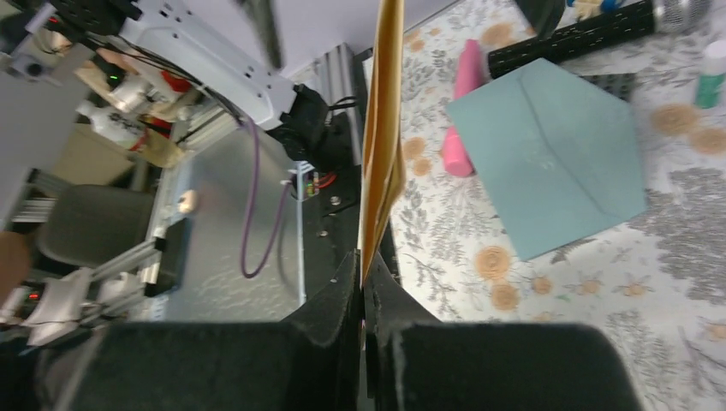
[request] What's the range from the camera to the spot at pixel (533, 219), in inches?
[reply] Estimated at 15.7 in.
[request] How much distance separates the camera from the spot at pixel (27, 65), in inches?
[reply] Its depth is about 27.8 in.
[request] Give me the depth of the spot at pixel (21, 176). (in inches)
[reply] That's 73.2 in.
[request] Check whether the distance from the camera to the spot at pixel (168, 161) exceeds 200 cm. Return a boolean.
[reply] False
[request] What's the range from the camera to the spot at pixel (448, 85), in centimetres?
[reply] The depth is 57.1 cm.
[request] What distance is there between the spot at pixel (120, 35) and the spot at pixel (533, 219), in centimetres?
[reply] Somewhere around 48.3 cm.
